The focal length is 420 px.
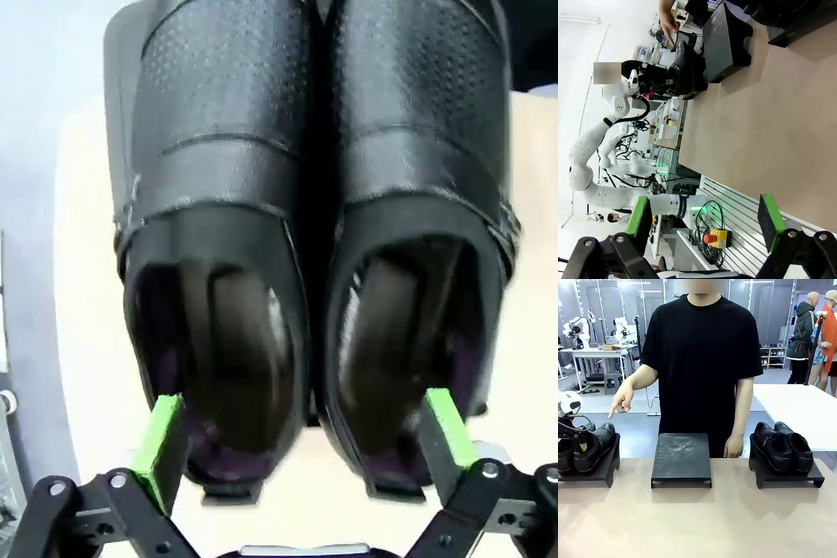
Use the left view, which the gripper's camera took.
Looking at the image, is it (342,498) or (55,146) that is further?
(55,146)

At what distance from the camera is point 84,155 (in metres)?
0.314

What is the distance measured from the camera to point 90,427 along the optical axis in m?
0.322

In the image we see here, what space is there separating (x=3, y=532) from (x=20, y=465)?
0.303 metres

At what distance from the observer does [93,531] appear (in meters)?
0.091

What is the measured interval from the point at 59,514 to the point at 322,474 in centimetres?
25.5

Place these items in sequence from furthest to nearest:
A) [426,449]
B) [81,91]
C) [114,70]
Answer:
[81,91], [114,70], [426,449]

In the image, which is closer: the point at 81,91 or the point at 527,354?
the point at 527,354

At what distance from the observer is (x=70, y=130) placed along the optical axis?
0.316 meters

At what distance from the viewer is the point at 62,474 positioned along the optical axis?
4.416 ft

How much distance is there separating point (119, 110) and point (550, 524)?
240mm

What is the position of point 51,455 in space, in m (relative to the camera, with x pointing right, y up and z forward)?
(-0.876, -0.661, 1.349)

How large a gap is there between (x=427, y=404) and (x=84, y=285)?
282mm

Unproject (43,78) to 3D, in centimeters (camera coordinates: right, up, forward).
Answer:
(-89.7, 75.2, 129.3)

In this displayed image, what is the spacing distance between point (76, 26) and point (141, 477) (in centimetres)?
171.3

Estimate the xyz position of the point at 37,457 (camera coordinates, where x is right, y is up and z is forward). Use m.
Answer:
(-0.951, -0.685, 1.356)

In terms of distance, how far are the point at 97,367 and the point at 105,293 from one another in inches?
2.40

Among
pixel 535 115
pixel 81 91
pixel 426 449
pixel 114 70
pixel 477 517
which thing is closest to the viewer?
pixel 477 517

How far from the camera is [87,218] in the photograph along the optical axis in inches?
12.44

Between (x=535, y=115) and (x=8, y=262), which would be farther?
(x=8, y=262)

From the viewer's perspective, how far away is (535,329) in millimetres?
286

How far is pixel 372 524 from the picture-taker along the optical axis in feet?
0.993

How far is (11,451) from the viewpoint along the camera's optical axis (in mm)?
1244
